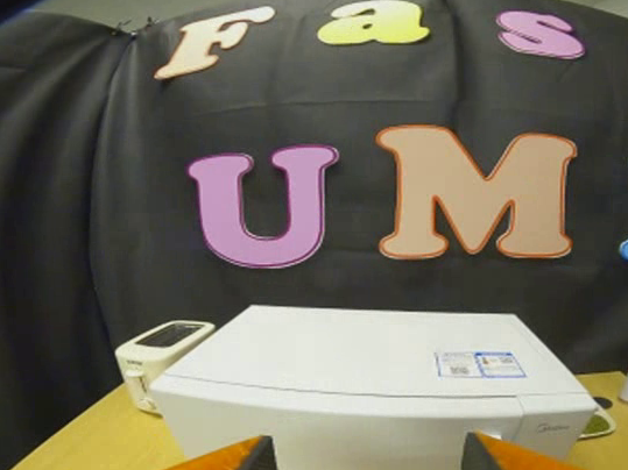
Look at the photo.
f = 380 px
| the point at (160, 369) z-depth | 53 centimeters. |
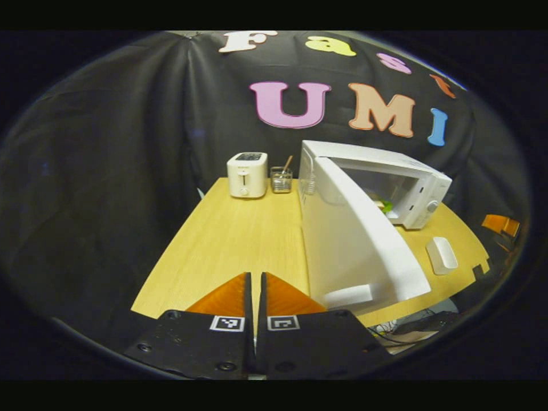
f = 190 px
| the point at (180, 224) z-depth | 69 centimeters. |
